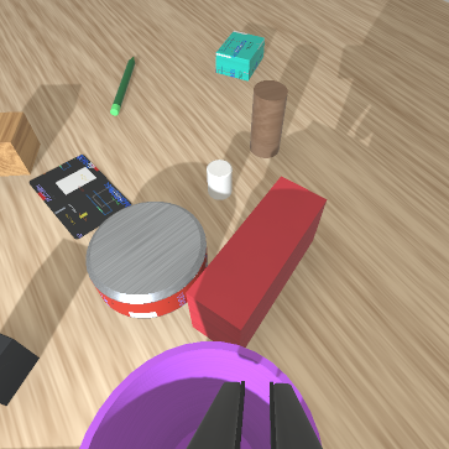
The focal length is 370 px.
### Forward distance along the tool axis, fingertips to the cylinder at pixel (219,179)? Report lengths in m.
around 0.184 meters

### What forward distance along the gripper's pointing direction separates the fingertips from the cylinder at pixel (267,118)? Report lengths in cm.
around 20.8 centimeters

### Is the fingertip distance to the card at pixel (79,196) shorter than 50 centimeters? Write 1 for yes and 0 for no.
1

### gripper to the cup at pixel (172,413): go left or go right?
left

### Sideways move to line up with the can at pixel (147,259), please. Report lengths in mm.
left by 79 millimeters

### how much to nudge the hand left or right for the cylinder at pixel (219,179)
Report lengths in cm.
left by 3.6 centimeters

